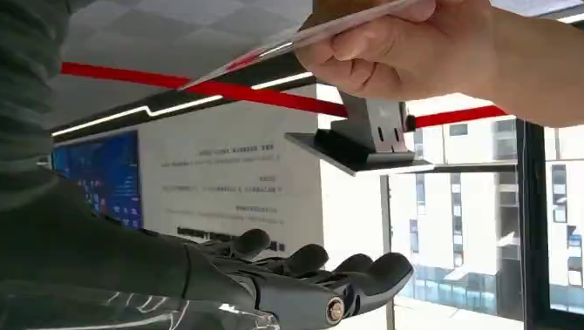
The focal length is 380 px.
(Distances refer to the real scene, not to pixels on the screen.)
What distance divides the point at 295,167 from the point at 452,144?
1421 millimetres

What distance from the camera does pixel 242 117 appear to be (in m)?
3.66

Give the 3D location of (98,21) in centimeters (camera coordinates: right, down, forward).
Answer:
(-122.2, -91.3, 244.2)

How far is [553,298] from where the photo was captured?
2.64 meters

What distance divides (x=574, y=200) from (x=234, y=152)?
285.9cm

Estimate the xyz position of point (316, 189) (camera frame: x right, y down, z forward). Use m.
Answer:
(0.207, 0.199, 3.071)

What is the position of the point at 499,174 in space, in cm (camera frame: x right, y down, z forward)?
(171.5, 7.9, 303.0)

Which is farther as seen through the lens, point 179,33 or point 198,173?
point 198,173

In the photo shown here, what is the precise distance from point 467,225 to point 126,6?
3.04 metres

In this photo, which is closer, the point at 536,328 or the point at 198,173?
the point at 536,328

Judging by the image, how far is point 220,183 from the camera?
385.3 cm

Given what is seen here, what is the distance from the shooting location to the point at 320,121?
309.6 centimetres

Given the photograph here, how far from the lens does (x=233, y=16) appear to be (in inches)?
96.64

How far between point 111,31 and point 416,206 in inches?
112.88

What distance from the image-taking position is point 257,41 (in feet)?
9.64

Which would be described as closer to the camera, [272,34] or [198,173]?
[272,34]

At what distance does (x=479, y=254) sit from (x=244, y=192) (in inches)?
85.34

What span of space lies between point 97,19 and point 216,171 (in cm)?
183.4

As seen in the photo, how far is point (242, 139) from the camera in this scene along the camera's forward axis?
11.977ft

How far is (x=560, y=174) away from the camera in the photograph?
8.720 ft

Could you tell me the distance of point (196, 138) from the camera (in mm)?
4122
